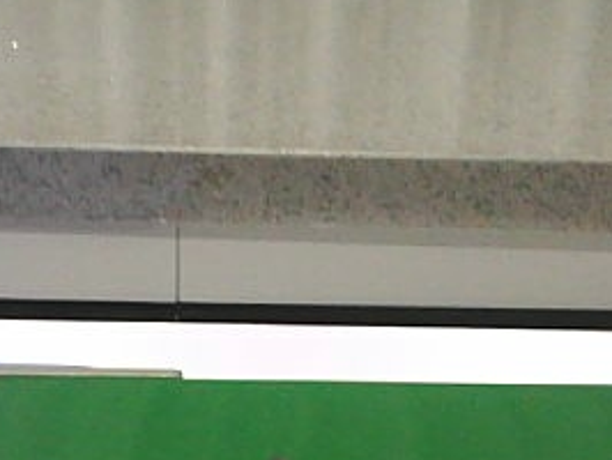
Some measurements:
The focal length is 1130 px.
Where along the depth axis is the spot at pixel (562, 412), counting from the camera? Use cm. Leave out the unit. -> 37.8
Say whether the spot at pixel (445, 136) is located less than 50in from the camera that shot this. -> yes
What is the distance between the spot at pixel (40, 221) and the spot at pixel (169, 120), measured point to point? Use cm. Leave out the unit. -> 8.6
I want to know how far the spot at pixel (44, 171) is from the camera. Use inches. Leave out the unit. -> 21.8
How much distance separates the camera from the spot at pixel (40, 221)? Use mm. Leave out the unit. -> 567
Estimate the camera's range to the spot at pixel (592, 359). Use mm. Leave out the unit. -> 553
